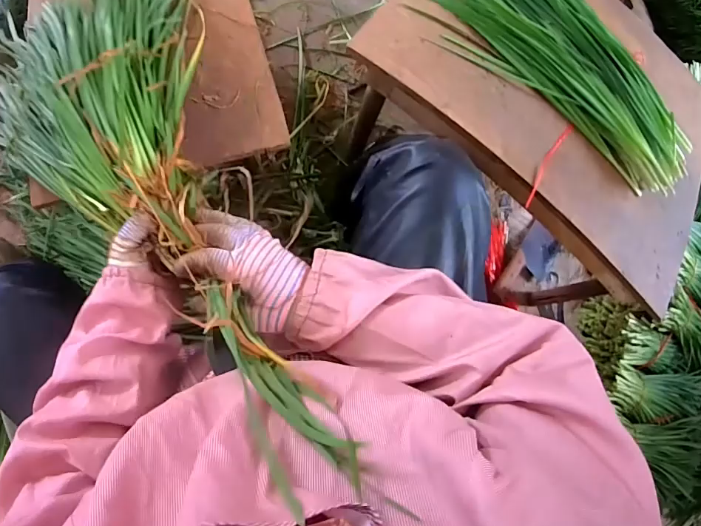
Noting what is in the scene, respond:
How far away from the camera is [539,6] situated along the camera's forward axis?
0.529m

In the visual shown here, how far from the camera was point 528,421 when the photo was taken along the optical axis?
0.900ft

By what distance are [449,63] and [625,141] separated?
10.87 inches

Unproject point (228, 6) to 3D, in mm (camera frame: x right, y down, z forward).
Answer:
(-156, -362, 552)

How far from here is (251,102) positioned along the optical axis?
0.542 m

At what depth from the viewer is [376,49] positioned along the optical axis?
52.8cm

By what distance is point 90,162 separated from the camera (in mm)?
401

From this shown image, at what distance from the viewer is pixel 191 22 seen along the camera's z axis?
523mm

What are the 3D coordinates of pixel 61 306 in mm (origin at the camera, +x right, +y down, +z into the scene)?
(-325, 58, 444)

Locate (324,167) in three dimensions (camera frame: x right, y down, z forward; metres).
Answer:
(-0.051, -0.194, 0.912)

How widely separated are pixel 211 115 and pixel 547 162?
0.441m

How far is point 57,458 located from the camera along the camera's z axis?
280 mm

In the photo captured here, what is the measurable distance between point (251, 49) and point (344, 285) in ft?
1.215

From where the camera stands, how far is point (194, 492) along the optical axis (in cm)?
19.2

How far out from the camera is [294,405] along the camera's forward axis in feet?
1.002
